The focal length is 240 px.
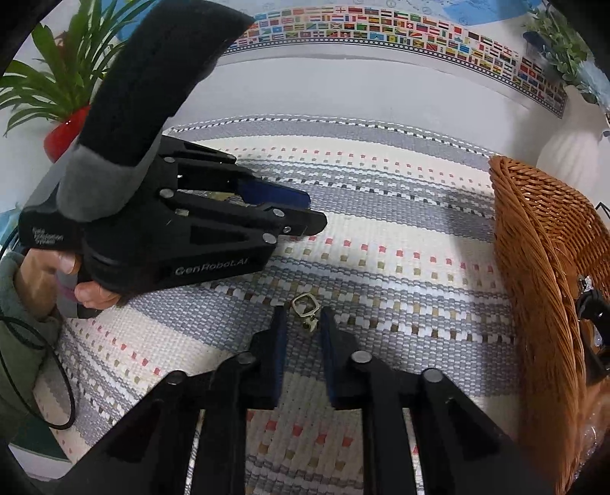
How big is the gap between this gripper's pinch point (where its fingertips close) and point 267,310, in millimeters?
25

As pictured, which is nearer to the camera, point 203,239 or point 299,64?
point 203,239

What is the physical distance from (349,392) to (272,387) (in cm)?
2.5

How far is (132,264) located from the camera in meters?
0.062

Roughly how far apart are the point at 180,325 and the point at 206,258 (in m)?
0.079

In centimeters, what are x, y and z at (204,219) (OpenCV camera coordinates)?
(-4.3, -1.4, 9.3)

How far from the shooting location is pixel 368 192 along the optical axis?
0.656 feet

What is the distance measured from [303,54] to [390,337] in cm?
34.4

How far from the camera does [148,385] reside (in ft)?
0.347

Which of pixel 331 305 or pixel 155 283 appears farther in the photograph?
pixel 331 305

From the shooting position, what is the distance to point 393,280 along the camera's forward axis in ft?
0.468

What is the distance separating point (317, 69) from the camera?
0.250 metres

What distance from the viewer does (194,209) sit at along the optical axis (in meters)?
0.097

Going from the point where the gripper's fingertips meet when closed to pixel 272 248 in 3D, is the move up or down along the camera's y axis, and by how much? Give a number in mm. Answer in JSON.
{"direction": "up", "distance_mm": 39}

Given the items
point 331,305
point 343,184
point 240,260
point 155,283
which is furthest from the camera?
point 343,184

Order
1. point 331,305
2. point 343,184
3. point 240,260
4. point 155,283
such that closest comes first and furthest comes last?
point 155,283 → point 240,260 → point 331,305 → point 343,184

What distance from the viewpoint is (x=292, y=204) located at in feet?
0.565

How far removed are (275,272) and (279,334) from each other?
0.205 ft

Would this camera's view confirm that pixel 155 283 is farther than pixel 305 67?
No

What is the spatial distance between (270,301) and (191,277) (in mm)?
64

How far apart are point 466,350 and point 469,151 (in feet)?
0.862

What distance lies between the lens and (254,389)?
6.7 centimetres

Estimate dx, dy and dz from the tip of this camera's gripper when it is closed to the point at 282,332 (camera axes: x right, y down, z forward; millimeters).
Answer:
(-11, -2, -31)

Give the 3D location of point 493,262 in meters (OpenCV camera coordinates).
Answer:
(0.151, 0.007, 0.141)

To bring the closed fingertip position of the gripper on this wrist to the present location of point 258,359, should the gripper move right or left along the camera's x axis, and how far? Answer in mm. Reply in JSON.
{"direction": "left", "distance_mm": 18}

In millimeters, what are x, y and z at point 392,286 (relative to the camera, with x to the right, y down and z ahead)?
(56, 21, 140)

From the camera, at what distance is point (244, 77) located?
281 millimetres
